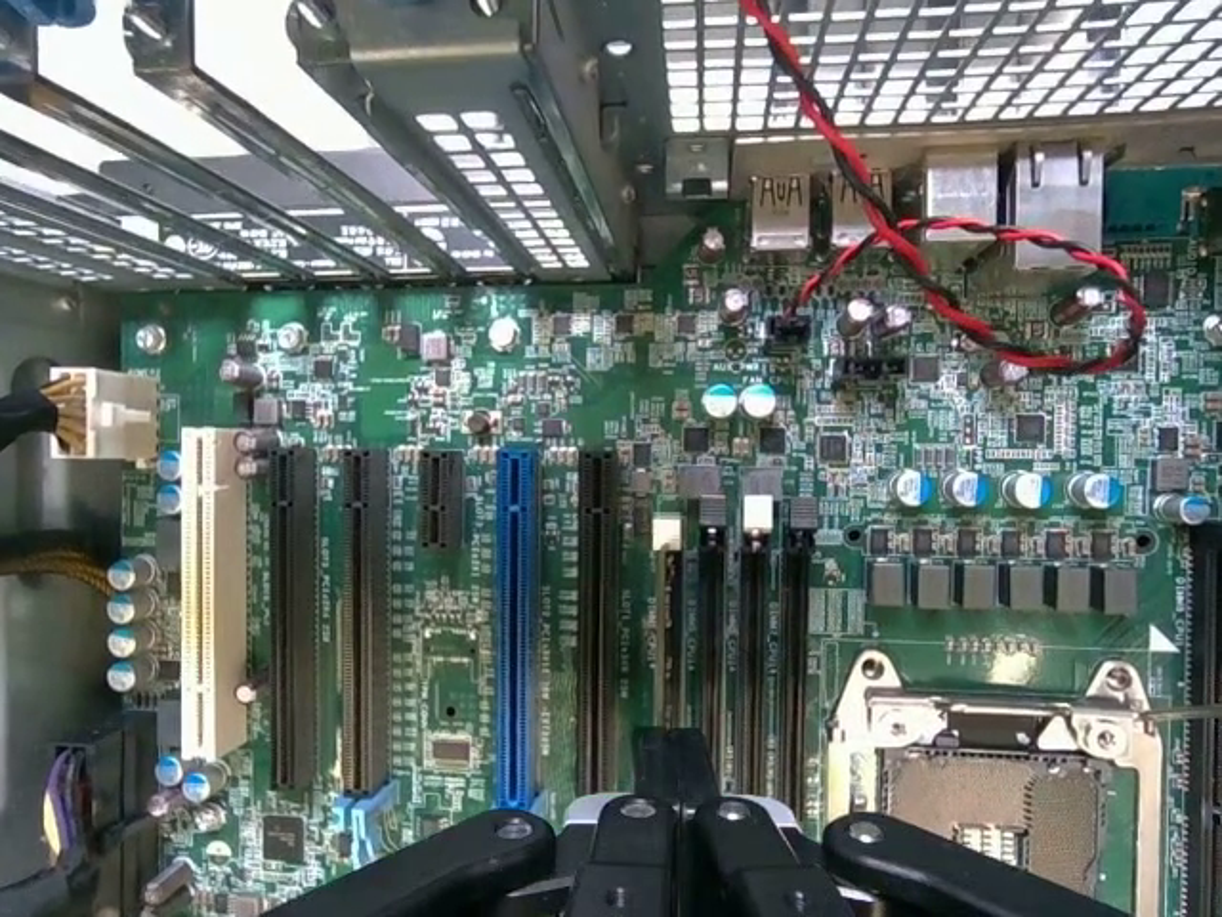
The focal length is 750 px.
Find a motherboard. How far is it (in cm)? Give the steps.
Position in the image: (461, 535)
Edges: (125, 543), (1186, 543)
Size in the image = 1186 - 125 = 1061 px
Actual size ~ 27.4 cm
Distance from the camera = focal length * actual size / size in the image = 750 * 27.4 / 1061 = 19.4 cm
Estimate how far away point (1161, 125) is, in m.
0.14
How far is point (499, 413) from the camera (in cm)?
19.6
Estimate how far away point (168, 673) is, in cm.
20.7
